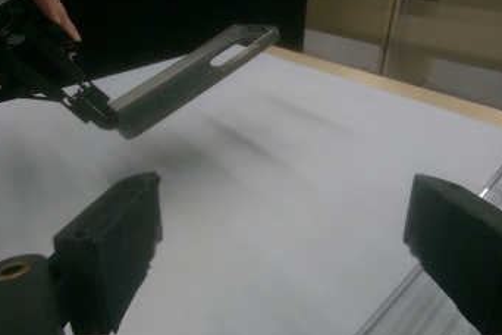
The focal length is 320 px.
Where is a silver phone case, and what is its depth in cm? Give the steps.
Location: (187, 74)
Edges: (118, 122), (274, 25)
Span in pixels = √((274 − 118)² + (122 − 25)²) = 184 px
Physical span ≈ 16.4 cm
Depth = focal length × physical span / span in pixels = 320 × 16.4 / 184 = 28.5 cm
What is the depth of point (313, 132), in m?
0.37
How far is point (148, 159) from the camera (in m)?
0.34
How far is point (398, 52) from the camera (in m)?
1.64
